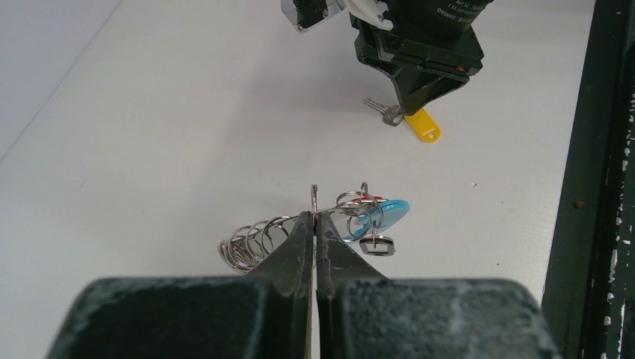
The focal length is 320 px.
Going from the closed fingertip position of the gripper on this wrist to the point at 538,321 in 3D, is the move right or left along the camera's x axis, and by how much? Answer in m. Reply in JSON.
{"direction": "right", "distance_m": 0.024}

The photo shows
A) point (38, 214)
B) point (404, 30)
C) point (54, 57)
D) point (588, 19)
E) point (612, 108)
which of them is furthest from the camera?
point (54, 57)

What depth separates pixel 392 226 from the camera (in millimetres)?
304

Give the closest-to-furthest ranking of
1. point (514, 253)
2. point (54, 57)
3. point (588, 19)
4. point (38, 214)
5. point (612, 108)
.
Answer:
point (514, 253)
point (612, 108)
point (588, 19)
point (38, 214)
point (54, 57)

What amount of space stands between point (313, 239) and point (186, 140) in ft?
1.131

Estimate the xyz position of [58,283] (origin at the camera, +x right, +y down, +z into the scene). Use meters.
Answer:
(-0.298, 0.116, 0.364)

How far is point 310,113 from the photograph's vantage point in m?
0.378

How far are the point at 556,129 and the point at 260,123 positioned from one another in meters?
0.310

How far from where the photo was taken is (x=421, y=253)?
11.40 inches

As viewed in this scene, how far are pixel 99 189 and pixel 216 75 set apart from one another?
0.689 ft

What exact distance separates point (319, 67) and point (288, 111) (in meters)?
0.071

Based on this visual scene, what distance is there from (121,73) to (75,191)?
19.1 cm

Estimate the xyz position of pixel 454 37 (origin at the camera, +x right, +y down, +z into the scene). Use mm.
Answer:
(98, -106, 234)

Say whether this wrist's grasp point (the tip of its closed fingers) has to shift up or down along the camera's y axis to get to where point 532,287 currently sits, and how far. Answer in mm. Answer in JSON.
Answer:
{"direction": "down", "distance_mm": 69}

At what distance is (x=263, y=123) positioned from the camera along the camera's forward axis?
0.389 metres

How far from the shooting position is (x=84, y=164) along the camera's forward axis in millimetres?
429

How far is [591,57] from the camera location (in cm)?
33.2

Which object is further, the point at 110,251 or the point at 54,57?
the point at 54,57

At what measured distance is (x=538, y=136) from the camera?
1.008 ft

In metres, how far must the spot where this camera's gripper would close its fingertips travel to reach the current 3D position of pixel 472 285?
0.117

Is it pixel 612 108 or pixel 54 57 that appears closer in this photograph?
pixel 612 108

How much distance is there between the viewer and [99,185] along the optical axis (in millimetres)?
408

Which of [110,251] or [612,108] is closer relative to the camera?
[612,108]

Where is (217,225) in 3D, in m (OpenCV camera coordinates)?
(-0.111, 0.047, 0.348)

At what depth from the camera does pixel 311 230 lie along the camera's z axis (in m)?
0.121

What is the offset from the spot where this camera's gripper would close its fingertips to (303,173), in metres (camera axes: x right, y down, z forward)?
(-0.016, -0.027, 0.200)

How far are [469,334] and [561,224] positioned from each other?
0.322m
